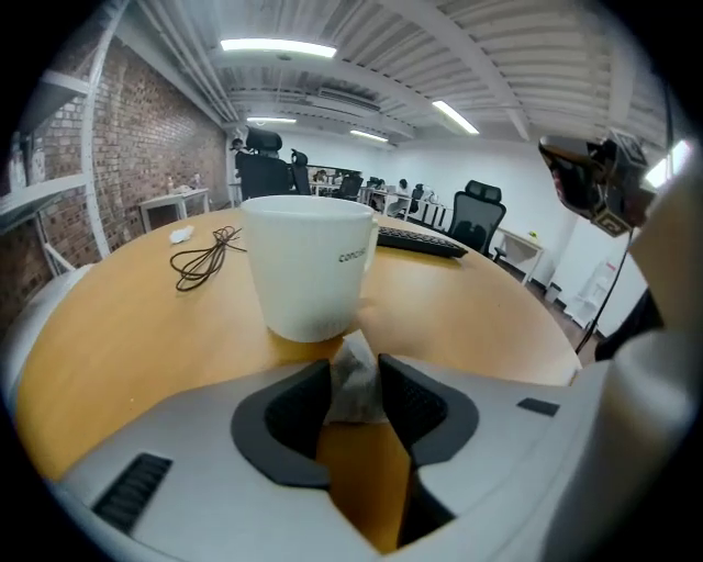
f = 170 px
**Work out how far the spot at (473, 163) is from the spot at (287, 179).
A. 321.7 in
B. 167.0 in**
B. 167.0 in

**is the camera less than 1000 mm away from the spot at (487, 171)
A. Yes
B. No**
B. No

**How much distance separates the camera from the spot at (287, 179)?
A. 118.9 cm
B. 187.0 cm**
A. 118.9 cm

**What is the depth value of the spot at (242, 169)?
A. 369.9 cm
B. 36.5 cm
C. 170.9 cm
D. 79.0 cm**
D. 79.0 cm

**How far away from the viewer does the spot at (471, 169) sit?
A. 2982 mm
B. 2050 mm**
A. 2982 mm

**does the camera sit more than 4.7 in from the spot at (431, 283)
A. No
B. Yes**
B. Yes

